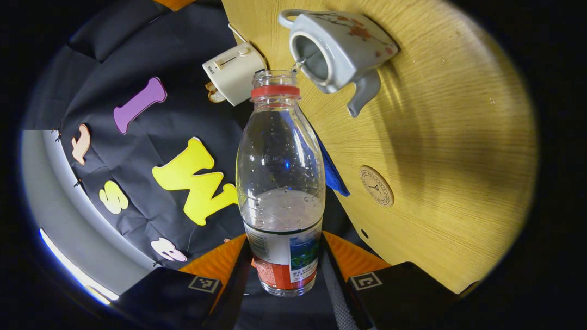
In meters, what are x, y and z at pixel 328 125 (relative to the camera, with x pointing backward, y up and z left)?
(-0.340, 0.090, -0.071)

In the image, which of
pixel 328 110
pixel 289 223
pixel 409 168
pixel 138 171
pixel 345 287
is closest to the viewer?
pixel 345 287

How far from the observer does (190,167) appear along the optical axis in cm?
59.5

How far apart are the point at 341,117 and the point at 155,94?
0.717 m

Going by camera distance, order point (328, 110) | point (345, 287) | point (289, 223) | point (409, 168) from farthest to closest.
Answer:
point (328, 110), point (409, 168), point (289, 223), point (345, 287)

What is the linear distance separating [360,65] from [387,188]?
24.0cm

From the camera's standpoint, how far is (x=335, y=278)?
0.074 metres

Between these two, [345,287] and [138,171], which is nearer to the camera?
[345,287]

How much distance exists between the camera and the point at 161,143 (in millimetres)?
553

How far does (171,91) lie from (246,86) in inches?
15.01

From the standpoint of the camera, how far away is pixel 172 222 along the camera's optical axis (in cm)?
65.9

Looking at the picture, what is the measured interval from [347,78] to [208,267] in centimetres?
15.1

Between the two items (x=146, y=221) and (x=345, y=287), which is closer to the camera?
(x=345, y=287)

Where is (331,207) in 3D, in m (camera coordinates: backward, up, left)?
(-0.707, -0.204, -0.160)

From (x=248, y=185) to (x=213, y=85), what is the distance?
471mm

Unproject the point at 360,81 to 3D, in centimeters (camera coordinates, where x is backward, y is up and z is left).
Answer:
(-9.7, 6.2, -4.5)

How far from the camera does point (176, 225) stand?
665 mm

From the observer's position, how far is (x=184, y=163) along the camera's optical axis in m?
0.587

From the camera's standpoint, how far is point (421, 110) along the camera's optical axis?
0.385 feet

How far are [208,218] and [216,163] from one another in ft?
1.004

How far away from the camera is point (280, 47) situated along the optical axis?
0.867 feet

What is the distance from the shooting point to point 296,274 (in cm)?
10.4

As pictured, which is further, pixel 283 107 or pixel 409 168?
pixel 409 168
